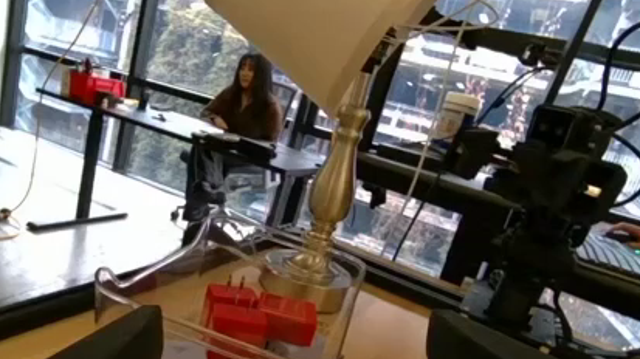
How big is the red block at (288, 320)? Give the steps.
Physical size: about 4.7 cm
Edge pixels: (267, 316), (317, 326)
Apparent size = sqrt((317 - 267)^2 + (326 - 316)^2) = 51 px
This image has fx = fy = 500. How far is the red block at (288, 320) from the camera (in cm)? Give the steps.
Distance = focal length * physical size / apparent size = 500 * 4.7 / 51 = 46.1 cm
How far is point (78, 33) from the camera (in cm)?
464.2
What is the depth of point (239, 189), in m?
3.238
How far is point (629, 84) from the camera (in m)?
2.906
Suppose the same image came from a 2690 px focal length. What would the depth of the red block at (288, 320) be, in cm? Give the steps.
Distance = focal length * physical size / apparent size = 2690 * 4.7 / 51 = 247.9 cm
